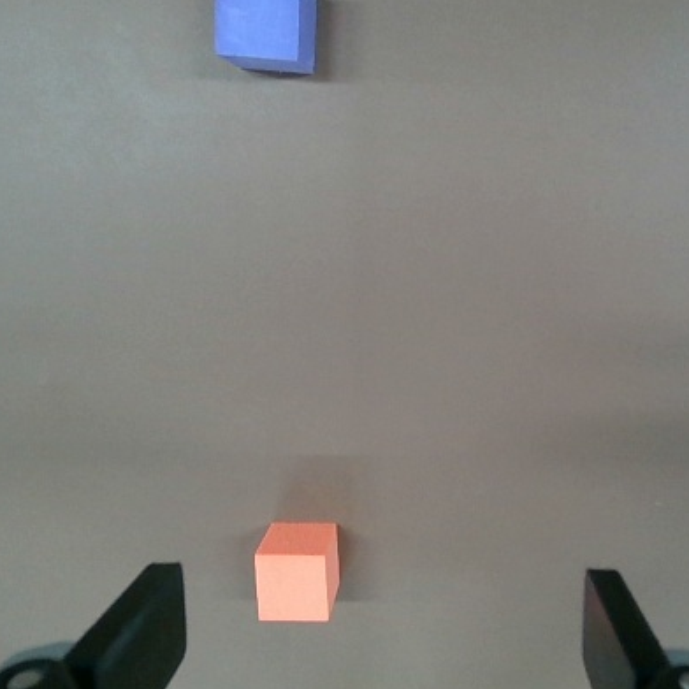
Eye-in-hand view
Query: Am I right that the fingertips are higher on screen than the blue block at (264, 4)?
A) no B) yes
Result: A) no
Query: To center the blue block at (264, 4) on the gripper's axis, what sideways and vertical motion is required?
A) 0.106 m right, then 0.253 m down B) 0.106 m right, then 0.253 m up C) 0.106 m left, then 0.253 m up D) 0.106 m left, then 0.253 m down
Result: C) 0.106 m left, then 0.253 m up
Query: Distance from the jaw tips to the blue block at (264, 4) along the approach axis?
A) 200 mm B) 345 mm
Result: B) 345 mm
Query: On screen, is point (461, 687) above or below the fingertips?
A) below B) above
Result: A) below
